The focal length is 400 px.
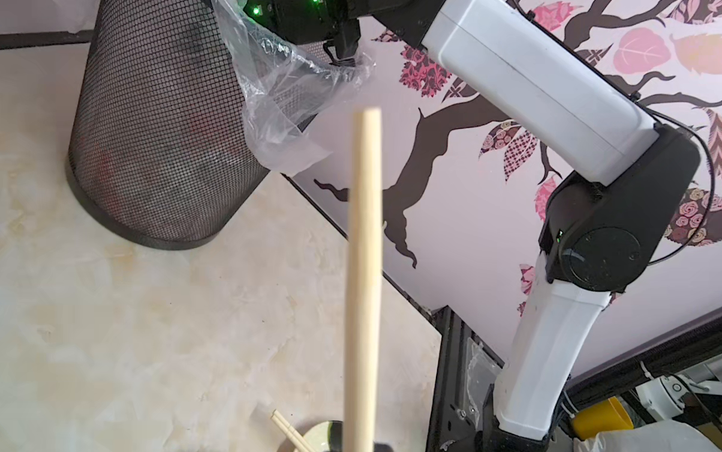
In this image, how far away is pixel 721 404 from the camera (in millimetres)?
714

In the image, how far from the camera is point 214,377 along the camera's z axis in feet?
1.313

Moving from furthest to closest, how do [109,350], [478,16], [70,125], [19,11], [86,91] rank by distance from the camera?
[19,11], [70,125], [86,91], [109,350], [478,16]

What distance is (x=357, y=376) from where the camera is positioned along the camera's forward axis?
0.064 meters

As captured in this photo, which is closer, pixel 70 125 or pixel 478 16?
pixel 478 16

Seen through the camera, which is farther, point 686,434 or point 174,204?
point 686,434

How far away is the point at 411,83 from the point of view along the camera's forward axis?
0.676m

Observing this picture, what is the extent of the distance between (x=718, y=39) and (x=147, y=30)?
2.255 ft

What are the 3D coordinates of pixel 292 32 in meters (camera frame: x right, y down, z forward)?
(-0.056, -0.147, 0.334)

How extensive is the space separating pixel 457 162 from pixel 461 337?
0.318 meters

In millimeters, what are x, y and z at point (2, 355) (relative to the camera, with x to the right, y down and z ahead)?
(-277, 93, 296)

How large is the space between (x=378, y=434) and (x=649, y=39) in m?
0.618

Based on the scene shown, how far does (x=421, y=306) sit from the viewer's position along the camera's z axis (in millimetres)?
842

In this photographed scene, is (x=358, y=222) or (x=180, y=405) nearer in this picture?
(x=358, y=222)

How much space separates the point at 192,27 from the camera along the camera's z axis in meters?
0.301

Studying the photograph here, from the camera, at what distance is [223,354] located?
42.4 cm

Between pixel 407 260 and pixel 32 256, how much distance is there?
1.981 feet

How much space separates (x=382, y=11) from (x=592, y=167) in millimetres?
198

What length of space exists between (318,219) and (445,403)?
1.152ft

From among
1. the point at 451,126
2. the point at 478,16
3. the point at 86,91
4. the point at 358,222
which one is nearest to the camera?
the point at 358,222

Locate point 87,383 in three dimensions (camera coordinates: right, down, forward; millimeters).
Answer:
(-230, 123, 323)

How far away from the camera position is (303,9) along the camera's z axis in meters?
0.322

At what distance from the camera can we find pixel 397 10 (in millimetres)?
303
